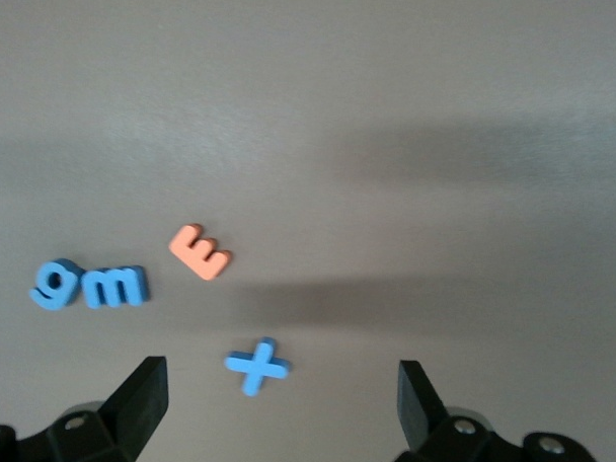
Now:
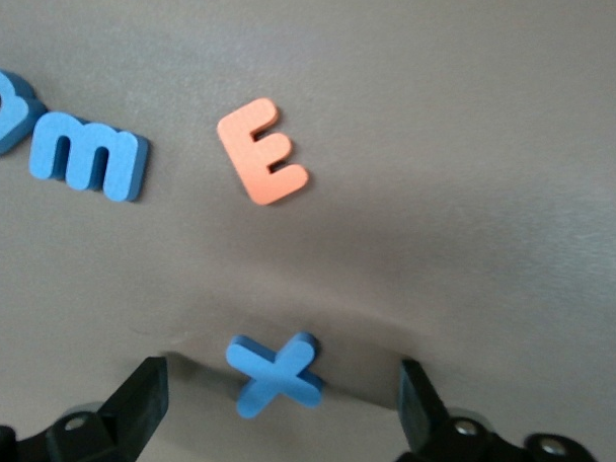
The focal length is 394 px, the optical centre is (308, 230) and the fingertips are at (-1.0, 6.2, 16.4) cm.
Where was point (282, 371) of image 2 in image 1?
[260, 363]
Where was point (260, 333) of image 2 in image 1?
[242, 346]
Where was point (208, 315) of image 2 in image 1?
[209, 347]
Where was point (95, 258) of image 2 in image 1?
[139, 338]
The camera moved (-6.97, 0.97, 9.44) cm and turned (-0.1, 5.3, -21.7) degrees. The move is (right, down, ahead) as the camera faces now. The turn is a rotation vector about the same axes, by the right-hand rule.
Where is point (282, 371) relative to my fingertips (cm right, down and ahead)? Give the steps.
Same point in image 1: (260, 363)
Lens distortion: small
Corrected for the turn = (260, 363) rotated by (0.1, -5.3, 21.7) degrees = (176, 330)
Parallax in x = 176 - 282 = -106 px
Pixels from centre = 176 - 308 = -132 px
Depth = (focal length · move right - pixels from centre · move ahead) / parallax = (394 · (-6.97) - (-132) · 9.44) / (-106) = (-2746.18 - (-1246.08)) / (-106) = -1500.1 / (-106) = 14.2 cm
Right of the camera = (x - centre x) · depth / focal length = (282 - 308) · 14.2 / 394 = -0.9 cm
Down from the camera = (y - centre y) · depth / focal length = (371 - 230) · 14.2 / 394 = 5.1 cm
From the fingertips = (right, down, depth) - fingertips = (-0.9, 5.1, 14.2) - (-1.0, 6.2, 16.4) = (0.1, -1.1, -2.2) cm
Between the fingers? maybe
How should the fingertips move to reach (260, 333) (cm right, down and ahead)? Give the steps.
Same point in image 1: (242, 346)
Lens distortion: small
Corrected for the turn = (242, 346) rotated by (0.1, -5.3, 21.7) degrees = (165, 308)
Parallax in x = 165 - 260 = -95 px
Pixels from centre = 165 - 308 = -143 px
Depth = (focal length · move right - pixels from centre · move ahead) / parallax = (394 · (-6.97) - (-143) · 9.44) / (-95) = (-2746.18 - (-1349.92)) / (-95) = -1396.26 / (-95) = 14.7 cm
Right of the camera = (x - centre x) · depth / focal length = (260 - 308) · 14.7 / 394 = -1.8 cm
Down from the camera = (y - centre y) · depth / focal length = (333 - 230) · 14.7 / 394 = 3.8 cm
From the fingertips = (right, down, depth) - fingertips = (-1.8, 3.8, 14.7) - (-1.0, 6.2, 16.4) = (-0.8, -2.4, -1.7) cm
Between the fingers? no
